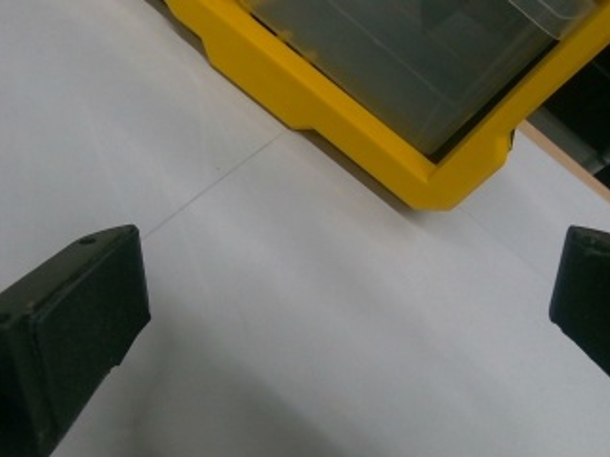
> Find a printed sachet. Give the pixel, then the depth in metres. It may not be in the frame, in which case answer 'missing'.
missing
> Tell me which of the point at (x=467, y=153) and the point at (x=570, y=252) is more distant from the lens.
The point at (x=467, y=153) is further.
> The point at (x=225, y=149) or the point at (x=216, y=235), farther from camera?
The point at (x=225, y=149), by depth.
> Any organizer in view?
Yes
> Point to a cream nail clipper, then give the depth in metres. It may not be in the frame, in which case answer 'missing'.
missing
